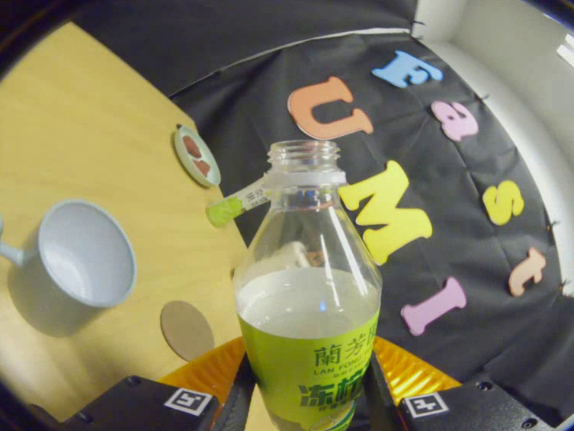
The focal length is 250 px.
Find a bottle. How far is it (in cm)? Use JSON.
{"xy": [306, 277], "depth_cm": 8.7}
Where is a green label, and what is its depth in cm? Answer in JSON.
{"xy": [309, 371], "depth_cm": 8.7}
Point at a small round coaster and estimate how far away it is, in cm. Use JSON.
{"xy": [187, 332], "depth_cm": 28.3}
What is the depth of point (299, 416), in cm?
9.8
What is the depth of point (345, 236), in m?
0.095
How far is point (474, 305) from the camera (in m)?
0.810
